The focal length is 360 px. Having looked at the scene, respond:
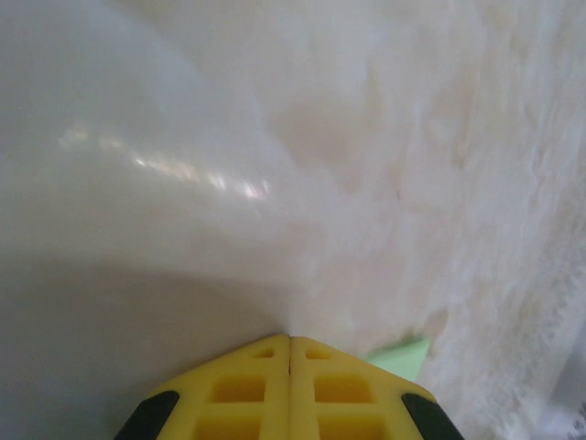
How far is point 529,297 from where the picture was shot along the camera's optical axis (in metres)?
0.260

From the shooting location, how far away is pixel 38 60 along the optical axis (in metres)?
0.045

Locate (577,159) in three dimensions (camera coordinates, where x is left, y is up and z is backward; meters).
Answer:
(-0.183, 0.040, -0.224)

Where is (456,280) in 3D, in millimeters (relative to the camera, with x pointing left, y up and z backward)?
(-74, -25, -157)

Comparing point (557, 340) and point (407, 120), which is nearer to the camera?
point (407, 120)

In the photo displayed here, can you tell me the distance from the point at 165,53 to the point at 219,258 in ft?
0.125

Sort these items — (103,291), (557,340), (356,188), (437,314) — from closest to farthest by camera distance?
(103,291)
(356,188)
(437,314)
(557,340)

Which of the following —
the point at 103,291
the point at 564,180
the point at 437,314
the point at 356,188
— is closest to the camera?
the point at 103,291

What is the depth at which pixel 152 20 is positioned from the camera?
0.170 ft

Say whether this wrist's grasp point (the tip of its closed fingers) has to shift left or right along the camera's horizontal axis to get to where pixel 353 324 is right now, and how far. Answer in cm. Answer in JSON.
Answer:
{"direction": "right", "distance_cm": 2.0}

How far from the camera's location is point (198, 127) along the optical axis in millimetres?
61

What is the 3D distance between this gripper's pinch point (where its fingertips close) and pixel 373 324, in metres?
0.040

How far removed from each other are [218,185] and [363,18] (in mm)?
48

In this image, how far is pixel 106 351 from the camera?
63 millimetres

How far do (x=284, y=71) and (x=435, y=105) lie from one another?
57mm

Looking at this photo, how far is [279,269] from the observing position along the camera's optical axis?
3.34 inches

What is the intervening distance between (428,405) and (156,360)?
0.167ft

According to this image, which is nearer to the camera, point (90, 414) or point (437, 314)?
point (90, 414)

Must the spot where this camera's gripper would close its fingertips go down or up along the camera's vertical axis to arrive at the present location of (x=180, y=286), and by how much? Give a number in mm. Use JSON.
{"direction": "up", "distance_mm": 22}

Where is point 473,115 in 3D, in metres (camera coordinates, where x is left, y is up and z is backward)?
(-0.064, 0.036, -0.121)

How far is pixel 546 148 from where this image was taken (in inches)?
7.11

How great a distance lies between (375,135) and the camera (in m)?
0.092

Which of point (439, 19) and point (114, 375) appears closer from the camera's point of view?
point (114, 375)

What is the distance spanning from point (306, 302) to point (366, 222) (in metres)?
0.028

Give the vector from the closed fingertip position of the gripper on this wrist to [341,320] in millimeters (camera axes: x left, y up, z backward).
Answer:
(-16, 5, -15)

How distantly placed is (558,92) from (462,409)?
19.9 cm

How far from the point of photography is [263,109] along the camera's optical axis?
0.068 meters
